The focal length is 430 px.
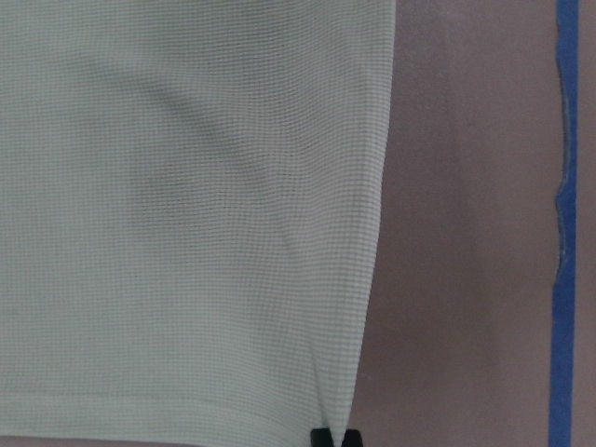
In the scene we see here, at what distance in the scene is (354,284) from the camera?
0.543ft

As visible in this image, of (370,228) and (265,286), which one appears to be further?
(265,286)

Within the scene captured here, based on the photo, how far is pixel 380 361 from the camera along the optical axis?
0.203 meters

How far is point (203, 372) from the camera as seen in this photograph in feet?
0.671

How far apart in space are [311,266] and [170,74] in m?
0.117

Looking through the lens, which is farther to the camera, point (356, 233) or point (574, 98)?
point (574, 98)

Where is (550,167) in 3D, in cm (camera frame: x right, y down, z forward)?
(11.6, -2.5, 19.8)

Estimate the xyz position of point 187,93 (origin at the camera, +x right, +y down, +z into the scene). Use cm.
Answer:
(-5.4, -6.3, 20.9)

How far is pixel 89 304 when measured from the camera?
210mm

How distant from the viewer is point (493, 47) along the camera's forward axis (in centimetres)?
20.1

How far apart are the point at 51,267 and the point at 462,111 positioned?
212mm

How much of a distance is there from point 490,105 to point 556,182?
0.152 ft

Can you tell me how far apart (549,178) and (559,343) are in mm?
76

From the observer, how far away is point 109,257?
20.9cm

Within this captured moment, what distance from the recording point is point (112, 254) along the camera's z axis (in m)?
0.209

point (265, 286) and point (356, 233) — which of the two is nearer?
point (356, 233)

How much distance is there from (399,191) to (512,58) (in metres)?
0.081

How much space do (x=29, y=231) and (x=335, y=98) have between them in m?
0.163

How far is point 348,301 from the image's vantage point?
164 mm

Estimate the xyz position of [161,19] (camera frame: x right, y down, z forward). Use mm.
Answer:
(-68, -100, 212)

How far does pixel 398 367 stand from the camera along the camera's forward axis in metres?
0.202
